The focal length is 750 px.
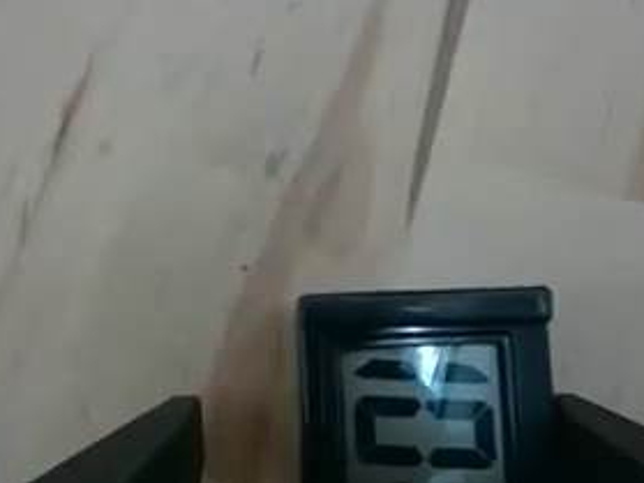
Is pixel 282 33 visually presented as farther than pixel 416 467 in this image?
Yes

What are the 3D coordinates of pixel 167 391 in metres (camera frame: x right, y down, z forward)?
(-0.023, 0.022, 0.109)

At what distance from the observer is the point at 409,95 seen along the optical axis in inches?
4.76

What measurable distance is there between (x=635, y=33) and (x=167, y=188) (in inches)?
3.18

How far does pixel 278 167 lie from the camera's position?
0.383ft

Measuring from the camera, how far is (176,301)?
4.39 inches

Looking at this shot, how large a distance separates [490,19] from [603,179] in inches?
1.25

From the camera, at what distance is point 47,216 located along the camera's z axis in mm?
113

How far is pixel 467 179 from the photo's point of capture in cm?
11.9

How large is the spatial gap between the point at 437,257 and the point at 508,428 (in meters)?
0.030

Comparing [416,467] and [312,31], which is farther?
[312,31]

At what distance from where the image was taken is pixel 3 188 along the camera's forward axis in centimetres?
11.3

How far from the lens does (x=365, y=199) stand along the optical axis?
4.60 inches

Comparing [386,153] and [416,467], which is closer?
[416,467]

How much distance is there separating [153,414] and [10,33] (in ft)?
0.215

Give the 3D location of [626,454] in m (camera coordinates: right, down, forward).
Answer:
(0.034, 0.024, 0.083)

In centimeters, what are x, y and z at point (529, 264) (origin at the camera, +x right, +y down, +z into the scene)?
(3.2, 0.4, 11.7)

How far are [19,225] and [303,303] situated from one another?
0.046 meters

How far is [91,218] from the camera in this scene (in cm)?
11.3

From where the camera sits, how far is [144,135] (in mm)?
116
